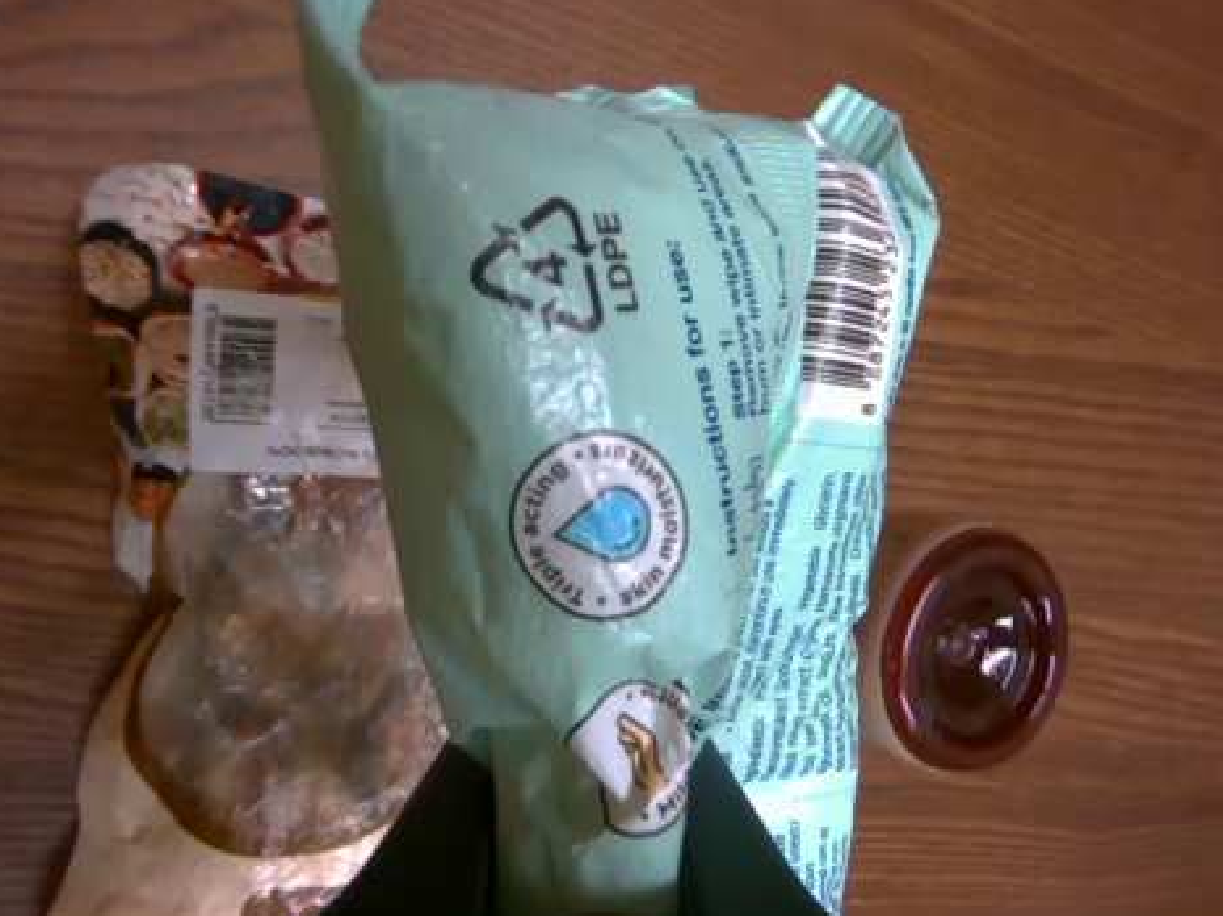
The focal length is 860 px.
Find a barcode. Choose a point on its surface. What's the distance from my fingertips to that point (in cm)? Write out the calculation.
Where the fingertips would meet: pixel (565, 760), depth ≈ 9.5 cm
Barcode: pixel (854, 269), depth ≈ 10.2 cm
Ahead = object depth - fingertip depth = 10.2 - 9.5 = 0.7 cm
Right of the fingertips ≈ 3.5 cm
Down from the fingertips ≈ -5.6 cm
Straight-line distance = √(ahead² + right² + down²) = √(0.7² + 3.5² + (-5.6)²) = 6.6 cm
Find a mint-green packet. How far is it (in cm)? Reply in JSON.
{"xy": [633, 261], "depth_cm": 7.0}
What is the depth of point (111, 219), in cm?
18.7
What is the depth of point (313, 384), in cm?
19.6
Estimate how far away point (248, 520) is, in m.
0.196
